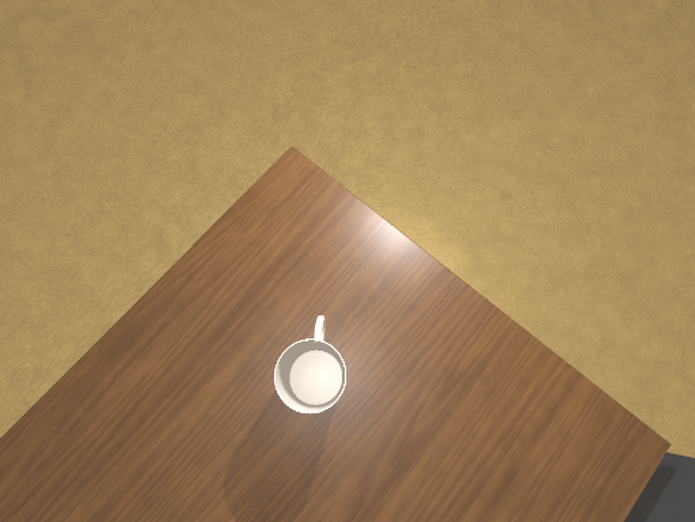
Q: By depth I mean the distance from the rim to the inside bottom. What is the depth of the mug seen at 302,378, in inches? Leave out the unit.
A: 4.2
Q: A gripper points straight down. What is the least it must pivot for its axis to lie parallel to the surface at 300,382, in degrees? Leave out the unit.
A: 90
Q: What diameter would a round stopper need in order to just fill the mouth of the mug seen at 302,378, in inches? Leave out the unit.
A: 3.5
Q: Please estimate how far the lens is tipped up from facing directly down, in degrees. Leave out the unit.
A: 16
